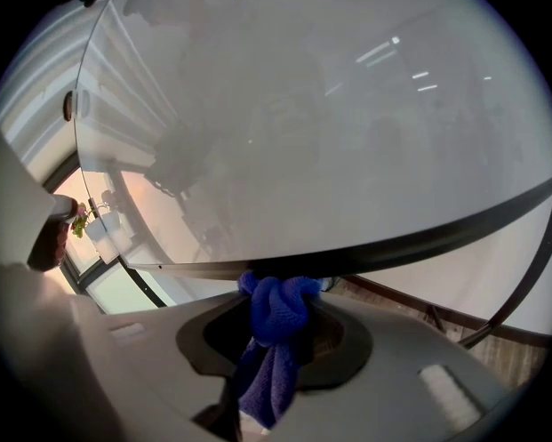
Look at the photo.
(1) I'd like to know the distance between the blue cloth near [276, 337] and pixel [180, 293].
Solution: It's about 93.5 centimetres.
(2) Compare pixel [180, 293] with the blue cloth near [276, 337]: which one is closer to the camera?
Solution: Going with the blue cloth near [276, 337].
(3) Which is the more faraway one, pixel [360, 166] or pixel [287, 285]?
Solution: Pixel [287, 285] is further.
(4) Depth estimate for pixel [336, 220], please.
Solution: That's 6.3 centimetres.
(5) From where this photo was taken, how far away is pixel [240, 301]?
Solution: I'd estimate 7.8 centimetres.
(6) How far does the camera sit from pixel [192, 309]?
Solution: About 6.1 centimetres.
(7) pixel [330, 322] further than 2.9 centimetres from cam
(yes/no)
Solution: yes
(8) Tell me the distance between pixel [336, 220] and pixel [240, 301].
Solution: That's roughly 7.6 centimetres.
